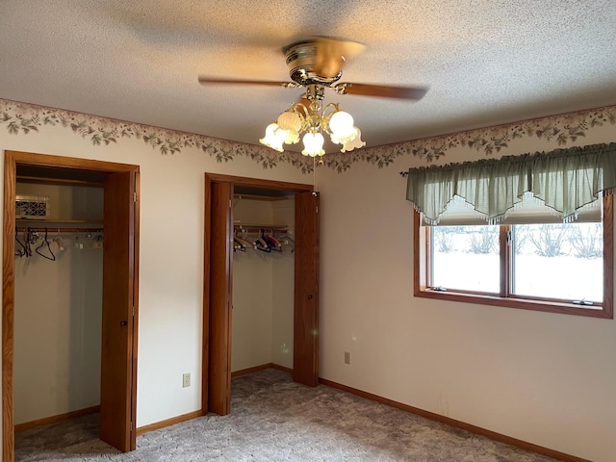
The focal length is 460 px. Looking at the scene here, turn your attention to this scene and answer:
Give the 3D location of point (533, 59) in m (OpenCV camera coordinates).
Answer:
(1.05, -0.80, 2.14)

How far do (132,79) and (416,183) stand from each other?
2394 mm

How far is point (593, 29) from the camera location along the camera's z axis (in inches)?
71.4

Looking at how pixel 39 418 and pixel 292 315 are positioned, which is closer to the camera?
pixel 39 418

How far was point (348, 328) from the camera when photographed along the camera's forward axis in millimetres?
4492

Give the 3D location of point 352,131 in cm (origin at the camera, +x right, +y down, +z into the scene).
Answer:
(19, -43, 196)

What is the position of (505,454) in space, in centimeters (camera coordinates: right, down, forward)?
(138, 156, 320)

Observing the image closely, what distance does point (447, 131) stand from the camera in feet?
12.1

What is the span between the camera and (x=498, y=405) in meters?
3.46

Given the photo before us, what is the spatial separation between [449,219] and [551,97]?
1.29m

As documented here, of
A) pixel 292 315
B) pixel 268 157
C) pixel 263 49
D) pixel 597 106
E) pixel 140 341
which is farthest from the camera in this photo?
pixel 292 315

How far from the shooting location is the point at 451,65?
224 centimetres

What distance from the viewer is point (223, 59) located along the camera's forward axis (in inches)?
85.6

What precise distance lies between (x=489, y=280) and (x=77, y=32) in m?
3.17

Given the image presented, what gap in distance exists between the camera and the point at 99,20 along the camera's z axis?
5.89ft

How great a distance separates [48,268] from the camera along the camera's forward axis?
382cm

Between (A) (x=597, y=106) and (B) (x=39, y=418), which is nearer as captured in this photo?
(A) (x=597, y=106)

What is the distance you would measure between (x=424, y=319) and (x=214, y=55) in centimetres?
277

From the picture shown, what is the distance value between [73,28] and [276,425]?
3101mm

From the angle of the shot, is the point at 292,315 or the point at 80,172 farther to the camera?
the point at 292,315

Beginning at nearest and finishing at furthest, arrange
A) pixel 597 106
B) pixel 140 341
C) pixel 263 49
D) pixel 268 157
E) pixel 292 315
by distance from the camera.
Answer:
1. pixel 263 49
2. pixel 597 106
3. pixel 140 341
4. pixel 268 157
5. pixel 292 315

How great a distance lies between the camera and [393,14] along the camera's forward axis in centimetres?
172

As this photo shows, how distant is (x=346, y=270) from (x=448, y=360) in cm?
127
